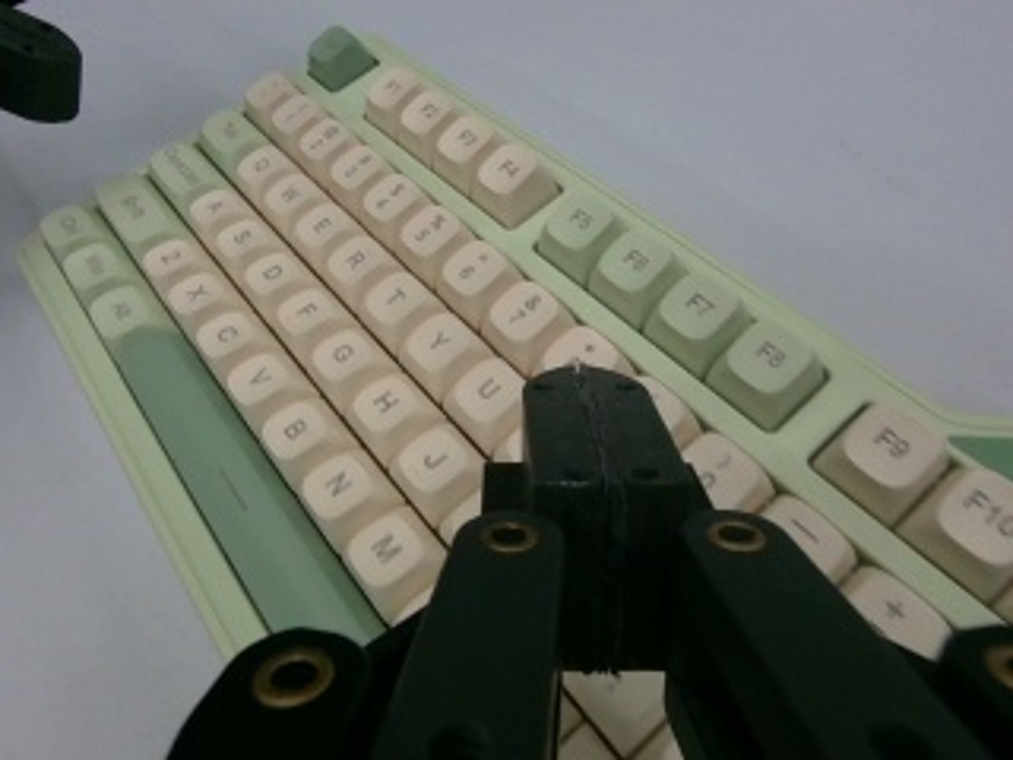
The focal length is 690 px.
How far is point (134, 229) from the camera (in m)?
0.203
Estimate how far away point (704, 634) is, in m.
0.066
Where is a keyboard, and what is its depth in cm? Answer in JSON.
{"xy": [314, 286], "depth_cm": 18.1}
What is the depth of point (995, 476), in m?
0.119
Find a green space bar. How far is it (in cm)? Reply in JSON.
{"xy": [302, 590], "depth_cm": 13.6}
